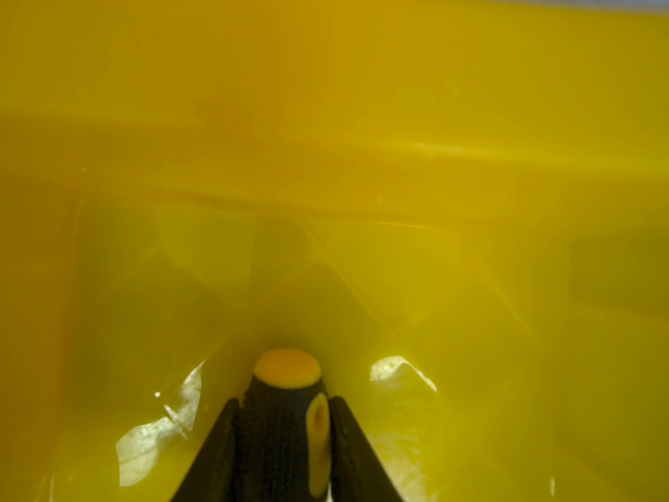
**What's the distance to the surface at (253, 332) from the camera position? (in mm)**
96

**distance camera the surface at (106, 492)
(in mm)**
90

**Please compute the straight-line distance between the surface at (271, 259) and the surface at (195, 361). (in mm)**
39

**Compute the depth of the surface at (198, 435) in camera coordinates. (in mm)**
94

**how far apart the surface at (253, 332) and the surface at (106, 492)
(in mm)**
66

